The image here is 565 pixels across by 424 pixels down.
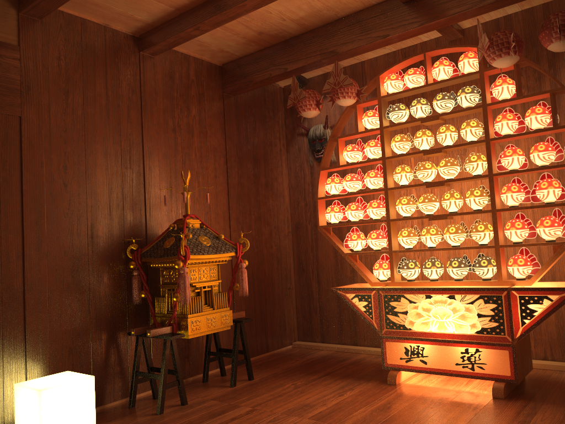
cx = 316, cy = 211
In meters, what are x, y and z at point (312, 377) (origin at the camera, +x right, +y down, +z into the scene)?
(-0.03, 1.18, 3.48)

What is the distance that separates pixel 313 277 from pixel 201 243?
5.30 feet

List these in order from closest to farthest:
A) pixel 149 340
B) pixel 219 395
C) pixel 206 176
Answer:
pixel 219 395, pixel 149 340, pixel 206 176

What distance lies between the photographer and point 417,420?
8.24 feet

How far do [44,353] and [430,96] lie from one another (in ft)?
10.6

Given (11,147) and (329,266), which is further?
(329,266)

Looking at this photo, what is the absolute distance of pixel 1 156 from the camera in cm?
274

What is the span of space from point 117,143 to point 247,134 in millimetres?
1303

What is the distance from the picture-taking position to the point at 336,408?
278 cm

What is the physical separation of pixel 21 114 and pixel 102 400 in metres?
1.81

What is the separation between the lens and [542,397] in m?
2.74

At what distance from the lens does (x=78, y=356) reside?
2.98 m

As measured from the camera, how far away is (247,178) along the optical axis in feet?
14.2

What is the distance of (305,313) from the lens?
4634mm

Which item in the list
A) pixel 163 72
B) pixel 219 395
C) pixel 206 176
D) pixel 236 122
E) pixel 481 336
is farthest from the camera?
pixel 236 122

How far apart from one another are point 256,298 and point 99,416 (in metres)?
1.63

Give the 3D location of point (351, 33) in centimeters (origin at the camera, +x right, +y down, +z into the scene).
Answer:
(24, -125, 342)

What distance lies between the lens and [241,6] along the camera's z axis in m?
2.97

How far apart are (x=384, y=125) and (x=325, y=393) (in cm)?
186

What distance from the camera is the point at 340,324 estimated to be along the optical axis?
4.40 metres

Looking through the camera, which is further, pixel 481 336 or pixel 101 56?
pixel 101 56

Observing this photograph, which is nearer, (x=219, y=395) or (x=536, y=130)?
(x=536, y=130)

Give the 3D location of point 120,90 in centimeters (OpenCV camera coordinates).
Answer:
(-136, -84, 338)
